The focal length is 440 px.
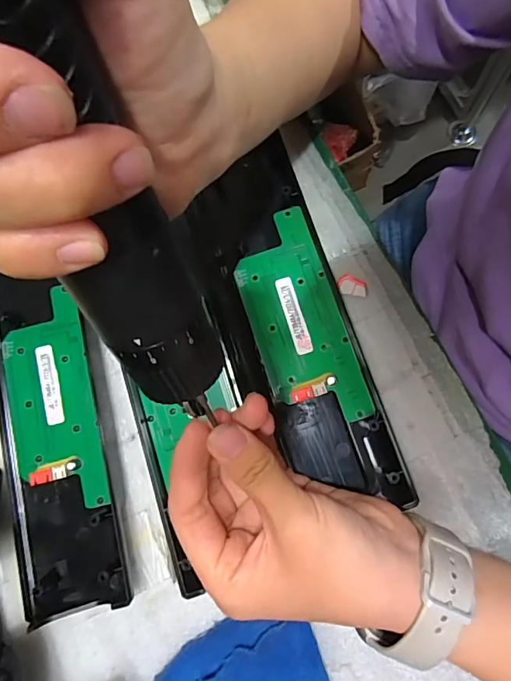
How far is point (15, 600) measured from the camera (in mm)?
283

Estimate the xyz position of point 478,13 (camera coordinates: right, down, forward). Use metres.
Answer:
(0.117, -0.172, 0.218)

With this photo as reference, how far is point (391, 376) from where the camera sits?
10.78 inches

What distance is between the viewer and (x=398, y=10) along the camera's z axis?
9.34 inches

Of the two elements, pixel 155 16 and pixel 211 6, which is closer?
pixel 155 16

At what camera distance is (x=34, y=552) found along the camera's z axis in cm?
28.4

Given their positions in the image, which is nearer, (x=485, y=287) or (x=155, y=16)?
(x=155, y=16)

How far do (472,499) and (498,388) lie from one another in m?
0.14

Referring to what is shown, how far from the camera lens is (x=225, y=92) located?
0.14 m

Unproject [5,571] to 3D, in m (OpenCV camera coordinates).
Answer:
(-0.150, 0.140, 0.289)

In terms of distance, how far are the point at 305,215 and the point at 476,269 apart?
145mm

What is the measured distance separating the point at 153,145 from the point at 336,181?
198 millimetres

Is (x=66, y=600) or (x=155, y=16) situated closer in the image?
(x=155, y=16)

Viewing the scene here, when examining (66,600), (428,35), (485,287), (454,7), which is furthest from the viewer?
(485,287)

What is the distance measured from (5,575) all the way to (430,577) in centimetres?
25.2

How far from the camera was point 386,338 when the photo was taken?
280 mm

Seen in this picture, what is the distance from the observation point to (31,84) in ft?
0.27

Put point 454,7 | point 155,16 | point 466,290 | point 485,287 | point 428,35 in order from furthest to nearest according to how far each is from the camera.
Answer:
point 466,290
point 485,287
point 428,35
point 454,7
point 155,16

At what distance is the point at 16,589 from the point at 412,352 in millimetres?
282

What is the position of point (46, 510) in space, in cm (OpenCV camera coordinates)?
(-12.5, 10.3, 28.6)

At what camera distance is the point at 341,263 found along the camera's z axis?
0.29 metres

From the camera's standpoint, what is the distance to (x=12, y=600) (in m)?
0.28

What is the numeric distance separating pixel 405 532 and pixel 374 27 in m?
0.28
